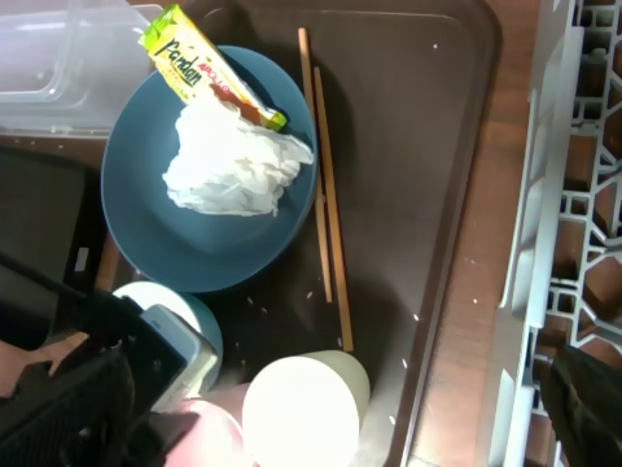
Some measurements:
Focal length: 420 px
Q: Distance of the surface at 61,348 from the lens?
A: 0.435 meters
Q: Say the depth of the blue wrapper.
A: can't see any blue wrapper
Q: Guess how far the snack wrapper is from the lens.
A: 0.347 meters
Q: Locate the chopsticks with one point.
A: 332,206
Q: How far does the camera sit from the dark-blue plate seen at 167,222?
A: 0.394 meters
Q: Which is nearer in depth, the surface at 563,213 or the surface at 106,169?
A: the surface at 563,213
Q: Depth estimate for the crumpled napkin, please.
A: 0.358 meters
